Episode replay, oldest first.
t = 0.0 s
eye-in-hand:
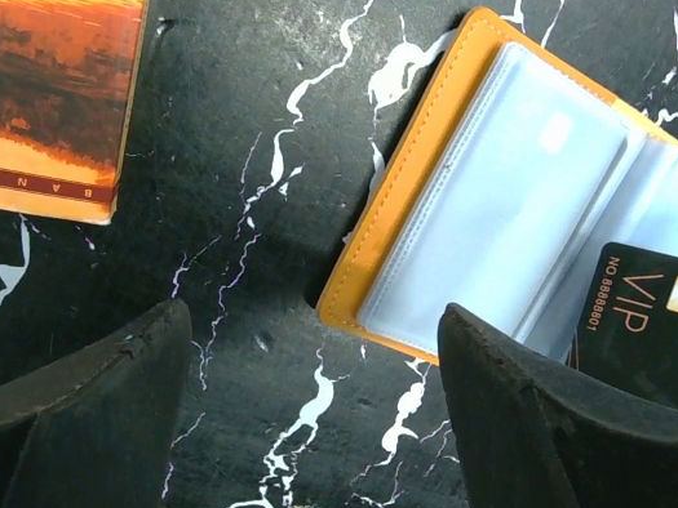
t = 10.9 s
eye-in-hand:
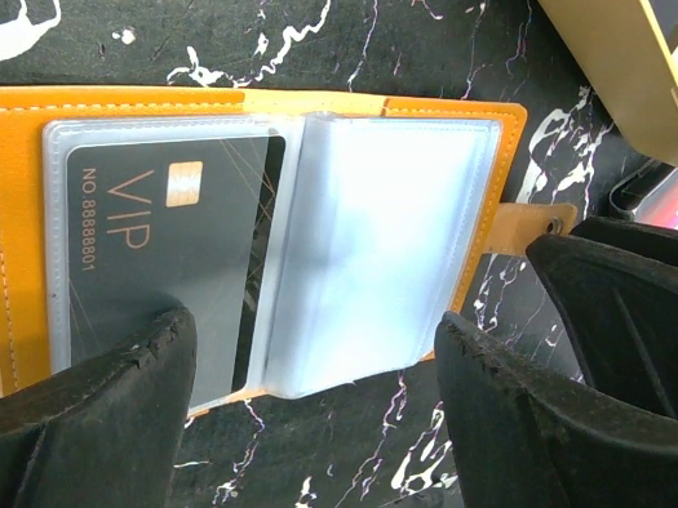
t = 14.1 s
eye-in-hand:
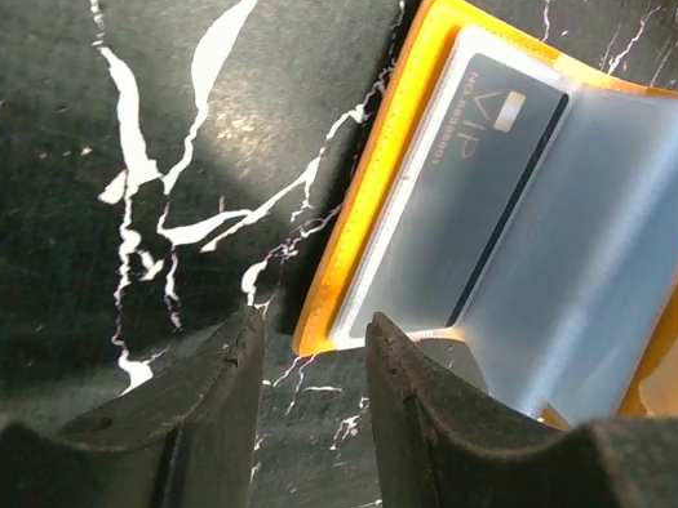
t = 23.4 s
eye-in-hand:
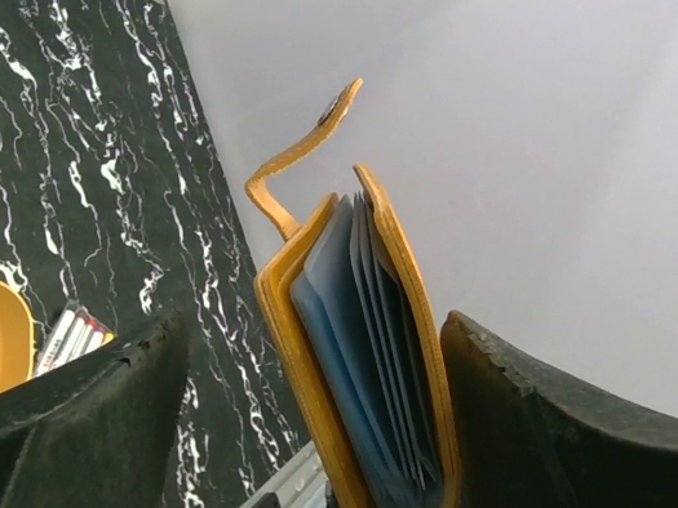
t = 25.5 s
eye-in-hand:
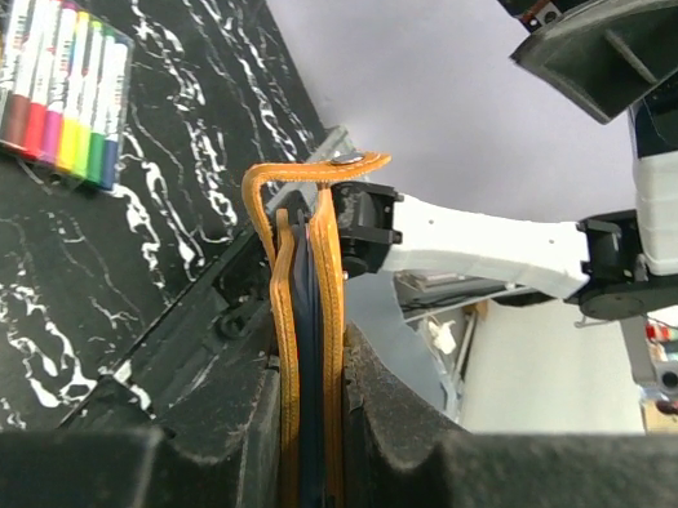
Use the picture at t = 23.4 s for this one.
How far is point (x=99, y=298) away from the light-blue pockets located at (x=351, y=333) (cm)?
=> approx. 51.5 centimetres
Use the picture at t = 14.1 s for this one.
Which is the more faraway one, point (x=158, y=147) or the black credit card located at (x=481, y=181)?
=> the black credit card located at (x=481, y=181)
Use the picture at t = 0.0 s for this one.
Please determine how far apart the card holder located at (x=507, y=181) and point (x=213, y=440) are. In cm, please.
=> approx. 12.6 centimetres
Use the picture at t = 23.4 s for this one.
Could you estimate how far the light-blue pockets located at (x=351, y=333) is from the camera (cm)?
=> approx. 11.4 centimetres
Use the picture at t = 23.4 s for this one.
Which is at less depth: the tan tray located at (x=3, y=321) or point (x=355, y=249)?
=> point (x=355, y=249)
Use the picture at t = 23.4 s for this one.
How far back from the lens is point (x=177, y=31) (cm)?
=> approx. 86.2 centimetres
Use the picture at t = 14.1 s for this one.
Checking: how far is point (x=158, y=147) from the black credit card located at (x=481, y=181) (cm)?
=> approx. 9.1 centimetres
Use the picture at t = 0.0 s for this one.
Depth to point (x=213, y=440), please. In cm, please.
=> approx. 18.4 centimetres
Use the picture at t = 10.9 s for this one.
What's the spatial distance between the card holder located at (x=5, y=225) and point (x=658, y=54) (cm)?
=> approx. 16.9 centimetres
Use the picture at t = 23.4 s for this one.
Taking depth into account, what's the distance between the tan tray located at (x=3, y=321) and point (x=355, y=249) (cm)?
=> approx. 43.0 centimetres
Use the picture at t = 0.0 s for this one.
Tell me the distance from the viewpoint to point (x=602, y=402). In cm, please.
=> approx. 8.3 centimetres
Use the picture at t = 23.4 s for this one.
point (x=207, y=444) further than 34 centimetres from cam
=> yes
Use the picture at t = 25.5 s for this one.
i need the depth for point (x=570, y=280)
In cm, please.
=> approx. 53.6 centimetres
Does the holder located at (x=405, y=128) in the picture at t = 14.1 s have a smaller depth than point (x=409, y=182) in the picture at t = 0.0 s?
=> yes
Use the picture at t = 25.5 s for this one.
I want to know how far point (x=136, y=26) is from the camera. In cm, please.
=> approx. 50.0 centimetres
